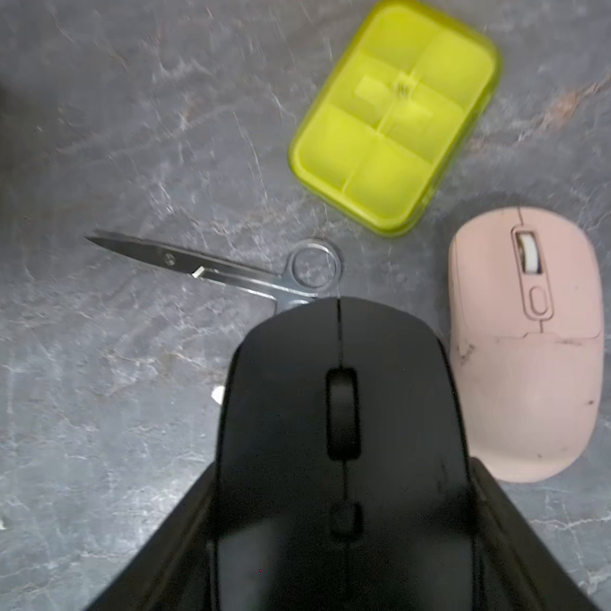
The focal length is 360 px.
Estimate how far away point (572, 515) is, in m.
0.16
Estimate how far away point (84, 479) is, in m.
0.19
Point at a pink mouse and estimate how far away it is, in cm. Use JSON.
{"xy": [528, 348], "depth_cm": 13.5}
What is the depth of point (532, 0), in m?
0.18
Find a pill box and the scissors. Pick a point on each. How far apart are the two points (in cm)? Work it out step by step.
Pill box: pixel (395, 114), depth ≈ 16.5 cm
Scissors: pixel (207, 272), depth ≈ 19.0 cm
Gap in the image plane ≈ 11.6 cm
Depth gap = 19.0 − 16.5 = 2.5 cm
Straight-line distance = √(gap in the image plane² + depth gap²) = √(11.6² + 2.5²) = 11.9 cm
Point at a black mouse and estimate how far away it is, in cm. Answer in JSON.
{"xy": [339, 358], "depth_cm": 8.2}
